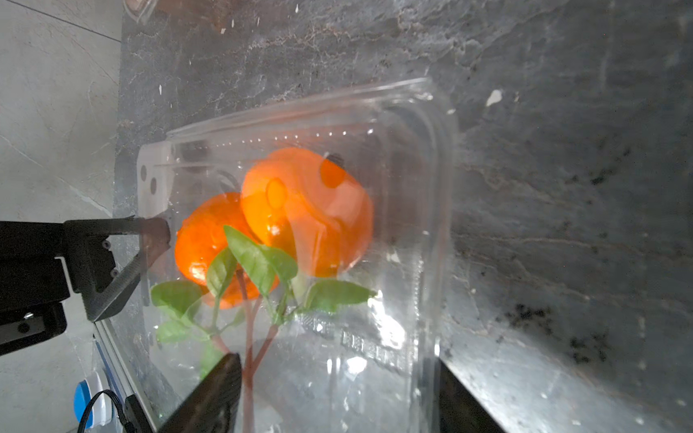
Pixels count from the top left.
<question>Which is closer to the camera if you compare the spot at pixel (230, 44) and the spot at pixel (473, 373)?
[a] the spot at pixel (230, 44)
[b] the spot at pixel (473, 373)</question>
<answer>b</answer>
<question>i need the depth for the spot at pixel (255, 408)
[a] 20.4 centimeters
[b] 8.7 centimeters
[c] 31.3 centimeters
[d] 13.3 centimeters</question>
<answer>a</answer>
<question>Tell me how far it is between the spot at pixel (230, 44) and the spot at pixel (255, 408).
[a] 51.8 centimeters
[b] 102.6 centimeters
[c] 26.1 centimeters
[d] 203.3 centimeters</question>
<answer>c</answer>
<question>Okay, the spot at pixel (170, 72) versus the spot at pixel (255, 380): which one's closer to the camera?
[a] the spot at pixel (170, 72)
[b] the spot at pixel (255, 380)</question>
<answer>b</answer>
<question>Determine the distance from the spot at pixel (255, 380) to the spot at pixel (170, 72).
[a] 28.4 centimeters
[b] 19.3 centimeters</question>
<answer>a</answer>
